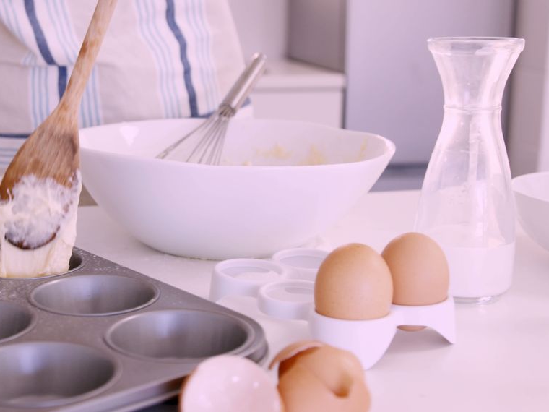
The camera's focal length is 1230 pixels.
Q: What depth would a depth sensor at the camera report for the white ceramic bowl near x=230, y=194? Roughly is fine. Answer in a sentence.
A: From the viewpoint of this photo, the white ceramic bowl near x=230, y=194 is 40 in away.
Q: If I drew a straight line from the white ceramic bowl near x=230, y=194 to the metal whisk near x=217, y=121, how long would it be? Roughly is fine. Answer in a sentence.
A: The 3D distance between the white ceramic bowl near x=230, y=194 and the metal whisk near x=217, y=121 comes to 9 in.
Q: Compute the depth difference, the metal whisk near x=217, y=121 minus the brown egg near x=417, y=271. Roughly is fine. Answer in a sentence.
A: From the viewpoint, the metal whisk near x=217, y=121 is farther than the brown egg near x=417, y=271 by approximately 14 in.
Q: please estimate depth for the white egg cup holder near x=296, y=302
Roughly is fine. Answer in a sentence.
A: The distance between the lens and the white egg cup holder near x=296, y=302 is 35 in.
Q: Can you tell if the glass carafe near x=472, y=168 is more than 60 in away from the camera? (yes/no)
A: no
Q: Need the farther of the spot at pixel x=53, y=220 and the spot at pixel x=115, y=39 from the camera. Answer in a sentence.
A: Of the pair the spot at pixel x=53, y=220 and the spot at pixel x=115, y=39, the one farther out is the spot at pixel x=115, y=39.
